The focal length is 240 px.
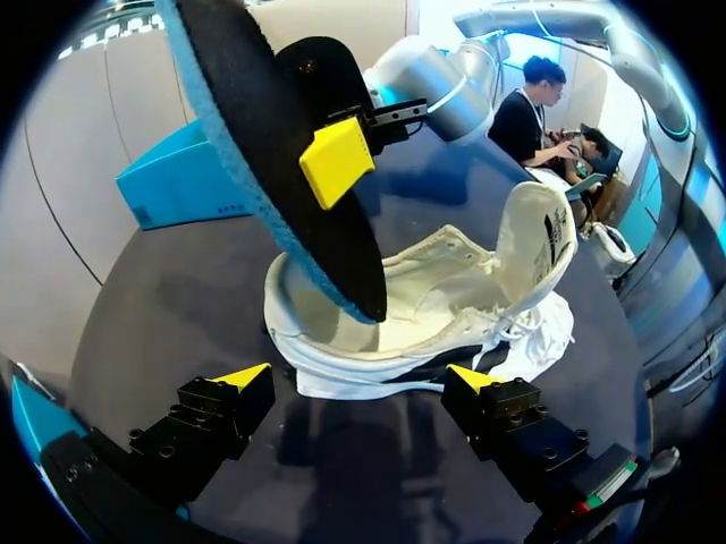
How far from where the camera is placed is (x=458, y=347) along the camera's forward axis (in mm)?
125

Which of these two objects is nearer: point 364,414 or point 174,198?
point 364,414

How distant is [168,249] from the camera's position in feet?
1.006

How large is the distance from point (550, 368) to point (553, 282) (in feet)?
0.660

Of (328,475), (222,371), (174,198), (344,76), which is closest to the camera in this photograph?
(344,76)

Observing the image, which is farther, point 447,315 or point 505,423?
point 447,315

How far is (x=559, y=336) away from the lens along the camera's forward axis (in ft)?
0.502

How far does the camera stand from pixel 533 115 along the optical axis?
2.549 ft

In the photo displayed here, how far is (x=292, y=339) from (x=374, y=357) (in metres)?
0.047

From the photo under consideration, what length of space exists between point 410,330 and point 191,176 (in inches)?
14.63

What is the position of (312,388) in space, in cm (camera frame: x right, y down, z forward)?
(-4.0, 9.2, 18.2)

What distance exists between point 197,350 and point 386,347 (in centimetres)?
19.9

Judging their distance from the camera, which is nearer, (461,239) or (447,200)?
(461,239)

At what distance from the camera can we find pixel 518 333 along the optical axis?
0.142 metres

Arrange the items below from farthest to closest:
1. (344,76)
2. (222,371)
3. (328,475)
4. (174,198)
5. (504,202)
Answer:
(504,202) > (174,198) > (222,371) > (328,475) > (344,76)

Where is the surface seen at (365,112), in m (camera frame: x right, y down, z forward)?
(0.004, -0.113, 0.136)

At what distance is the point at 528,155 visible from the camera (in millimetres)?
926

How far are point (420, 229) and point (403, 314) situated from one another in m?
0.170

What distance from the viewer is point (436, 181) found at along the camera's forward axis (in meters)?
0.420

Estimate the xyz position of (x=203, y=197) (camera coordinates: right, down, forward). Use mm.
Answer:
(-254, -129, 313)

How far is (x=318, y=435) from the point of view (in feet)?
0.547

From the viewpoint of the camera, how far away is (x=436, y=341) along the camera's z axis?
0.119m

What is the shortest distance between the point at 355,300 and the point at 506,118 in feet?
4.488
